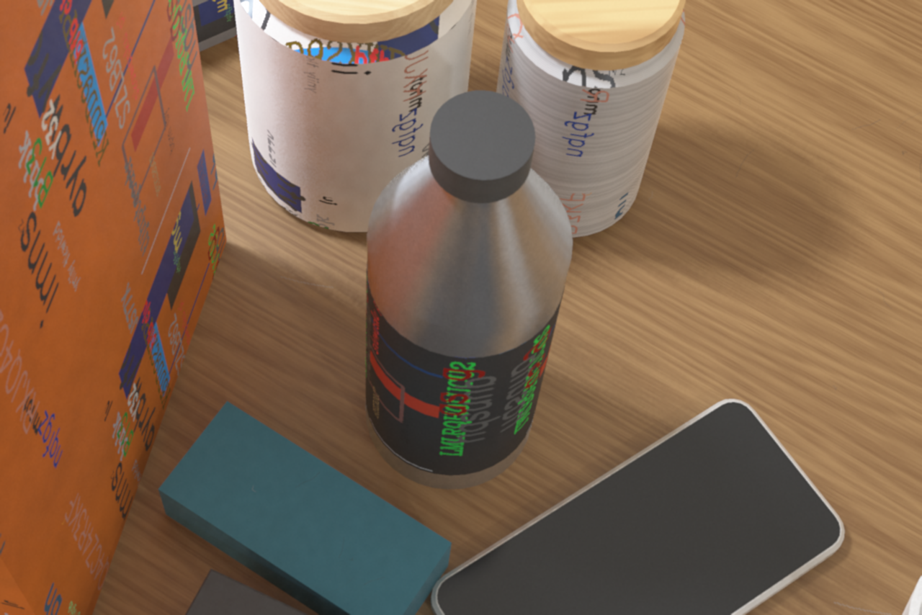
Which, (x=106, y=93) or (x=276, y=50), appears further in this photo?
(x=276, y=50)

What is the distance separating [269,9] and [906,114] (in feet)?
0.990

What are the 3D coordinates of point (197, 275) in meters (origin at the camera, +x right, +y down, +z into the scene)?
(-0.101, -0.012, 0.642)

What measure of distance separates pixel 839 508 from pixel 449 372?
18.8 cm

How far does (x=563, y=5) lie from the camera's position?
22.69 inches

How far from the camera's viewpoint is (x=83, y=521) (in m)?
0.561

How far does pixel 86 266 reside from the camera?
0.493 meters

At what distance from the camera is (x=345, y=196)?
2.141 feet

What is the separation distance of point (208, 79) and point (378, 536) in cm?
22.7

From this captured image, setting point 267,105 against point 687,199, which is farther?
point 687,199

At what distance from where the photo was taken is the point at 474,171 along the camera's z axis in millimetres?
468

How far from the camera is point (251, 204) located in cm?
68.8

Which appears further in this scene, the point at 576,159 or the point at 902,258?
the point at 902,258

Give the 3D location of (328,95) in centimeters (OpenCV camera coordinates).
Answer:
(-4.7, -7.5, 59.1)

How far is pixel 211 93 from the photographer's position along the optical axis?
711 millimetres

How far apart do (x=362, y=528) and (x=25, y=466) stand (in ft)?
0.498

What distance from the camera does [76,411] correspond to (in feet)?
1.709
